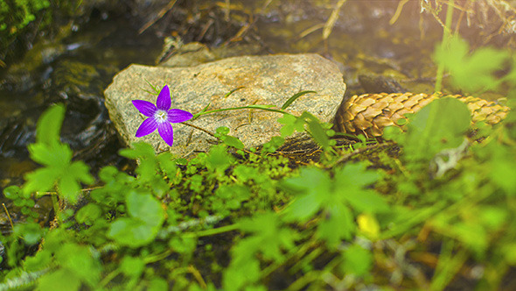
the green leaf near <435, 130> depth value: 17.7 cm
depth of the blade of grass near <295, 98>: 23.5 cm
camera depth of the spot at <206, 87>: 30.8 cm
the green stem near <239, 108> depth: 23.8 cm
